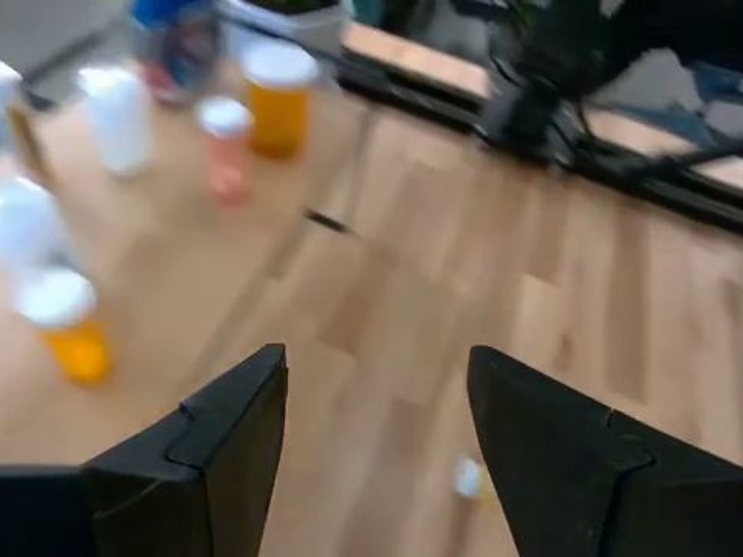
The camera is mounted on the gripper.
Prompt: If I pad the canvas so the white bottle located at (116, 95) ends up centred, which side needs no padding, right or left?
Response: Right.

Prompt: When the wrist drifts left in the image from above the white bottle located at (116, 95), is it going toward or away from the white cap located at (279, 64)?
Response: Away from.

Prompt: Suppose a sheet of paper hides the photo's right half. Would most of the pinkish bottle located at (223, 115) be hidden?
Response: No.

